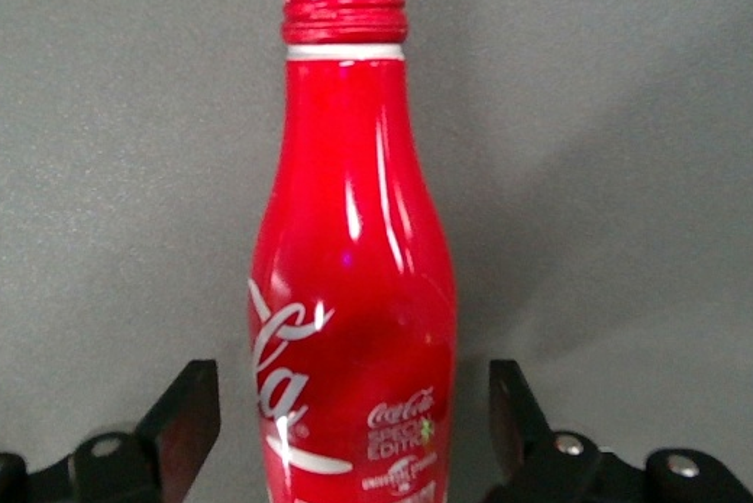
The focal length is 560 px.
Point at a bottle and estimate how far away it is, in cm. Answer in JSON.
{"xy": [351, 305], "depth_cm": 11.2}
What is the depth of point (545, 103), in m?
0.15
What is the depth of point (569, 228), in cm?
15.9
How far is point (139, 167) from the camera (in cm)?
15.7
